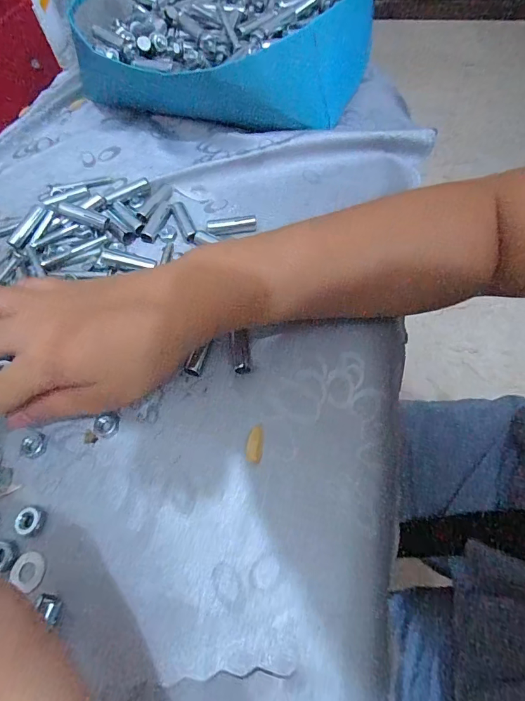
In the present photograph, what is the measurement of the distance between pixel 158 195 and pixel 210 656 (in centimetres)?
29.9

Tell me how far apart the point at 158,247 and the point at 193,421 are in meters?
0.142

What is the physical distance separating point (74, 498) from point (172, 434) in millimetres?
61

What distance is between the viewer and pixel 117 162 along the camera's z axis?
0.350 metres

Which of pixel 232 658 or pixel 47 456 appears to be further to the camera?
pixel 47 456

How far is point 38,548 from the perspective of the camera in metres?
0.216

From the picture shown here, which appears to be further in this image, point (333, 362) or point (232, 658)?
point (333, 362)

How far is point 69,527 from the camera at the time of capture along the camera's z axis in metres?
0.221

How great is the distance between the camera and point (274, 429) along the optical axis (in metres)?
0.237

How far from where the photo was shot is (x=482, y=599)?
376 mm

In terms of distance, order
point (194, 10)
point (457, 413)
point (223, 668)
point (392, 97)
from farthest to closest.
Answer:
point (457, 413) > point (392, 97) > point (194, 10) > point (223, 668)

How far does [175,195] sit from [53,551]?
26.1 cm

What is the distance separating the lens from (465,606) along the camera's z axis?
0.385 meters

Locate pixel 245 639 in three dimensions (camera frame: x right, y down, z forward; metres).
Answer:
(-0.009, 0.124, 0.199)

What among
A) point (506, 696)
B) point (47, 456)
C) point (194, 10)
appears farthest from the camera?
point (506, 696)

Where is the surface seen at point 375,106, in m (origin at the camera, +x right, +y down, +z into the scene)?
(0.114, -0.247, 0.374)

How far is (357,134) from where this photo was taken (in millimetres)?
325

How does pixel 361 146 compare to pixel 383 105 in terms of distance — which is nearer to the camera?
pixel 361 146

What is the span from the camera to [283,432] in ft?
0.774

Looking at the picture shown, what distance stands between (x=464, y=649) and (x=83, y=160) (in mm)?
533

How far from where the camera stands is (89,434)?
24.0 centimetres

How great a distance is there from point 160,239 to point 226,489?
0.619 ft

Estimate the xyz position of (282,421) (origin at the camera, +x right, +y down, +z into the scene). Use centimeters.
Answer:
(1.1, 3.8, 23.8)
